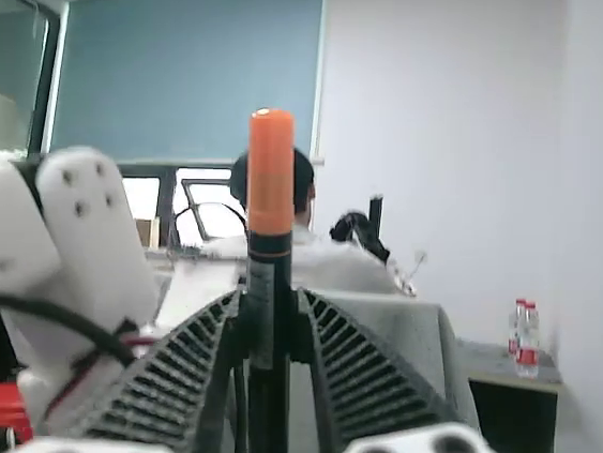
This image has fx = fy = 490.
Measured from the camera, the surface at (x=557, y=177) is 73.5 inches away.
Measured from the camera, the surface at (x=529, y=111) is 76.7 inches away.
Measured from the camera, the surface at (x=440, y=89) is 82.6 inches away.
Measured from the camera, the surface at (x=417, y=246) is 81.1 inches away.
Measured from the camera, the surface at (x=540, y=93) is 76.4 inches away.
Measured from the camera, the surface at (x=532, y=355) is 63.4 inches away.
